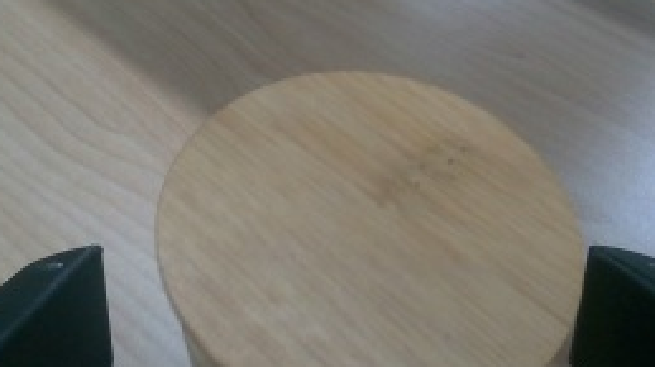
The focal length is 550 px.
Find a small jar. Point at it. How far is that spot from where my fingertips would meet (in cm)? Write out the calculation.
Where the fingertips would meet: at (339, 267), depth ≈ 11.2 cm
Small jar: at (367, 246), depth ≈ 9.3 cm
Ahead = object depth − fingertip depth = 9.3 − 11.2 = -1.9 cm
Right of the fingertips ≈ 0.3 cm
Down from the fingertips ≈ -0.5 cm
Total distance = √(ahead² + right² + down²) = √((-1.9)² + 0.3² + (-0.5)²) = 2.0 cm
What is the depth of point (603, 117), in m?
0.221
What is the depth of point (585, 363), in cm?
9.3
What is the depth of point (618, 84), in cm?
23.3
